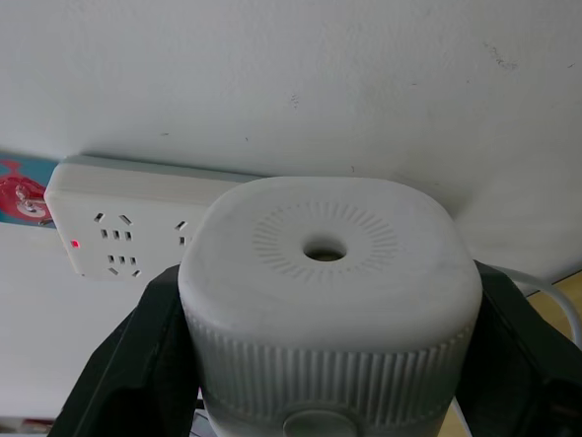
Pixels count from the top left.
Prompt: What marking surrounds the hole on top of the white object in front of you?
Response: Short lines radiate outward in a ring around the hole.

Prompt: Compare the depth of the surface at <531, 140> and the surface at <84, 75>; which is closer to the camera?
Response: surface at <84, 75>

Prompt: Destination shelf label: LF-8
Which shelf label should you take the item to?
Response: Shelf LF-8

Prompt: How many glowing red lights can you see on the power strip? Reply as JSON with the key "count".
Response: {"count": 1}

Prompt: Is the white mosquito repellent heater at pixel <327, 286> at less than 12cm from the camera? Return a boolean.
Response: True

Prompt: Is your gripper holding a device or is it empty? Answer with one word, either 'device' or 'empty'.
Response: device

